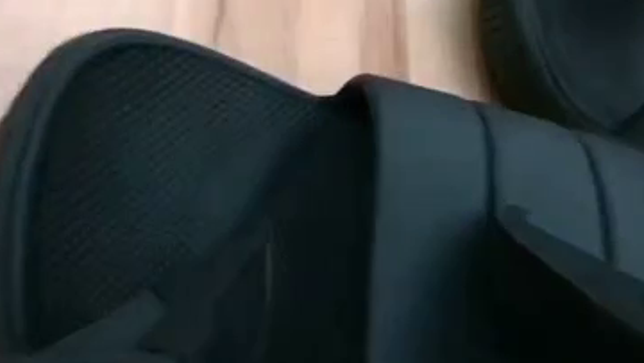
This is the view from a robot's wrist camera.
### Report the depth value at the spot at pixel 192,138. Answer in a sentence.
It's 11 cm away.

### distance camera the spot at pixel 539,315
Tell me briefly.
About 9 cm.

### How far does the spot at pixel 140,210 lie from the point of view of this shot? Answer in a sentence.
It's 10 cm away.

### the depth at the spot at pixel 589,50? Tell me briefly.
21 cm or so.

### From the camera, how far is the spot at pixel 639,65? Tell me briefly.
About 21 cm.

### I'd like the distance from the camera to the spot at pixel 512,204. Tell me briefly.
Somewhere near 11 cm.

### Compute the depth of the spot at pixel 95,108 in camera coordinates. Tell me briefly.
About 10 cm.

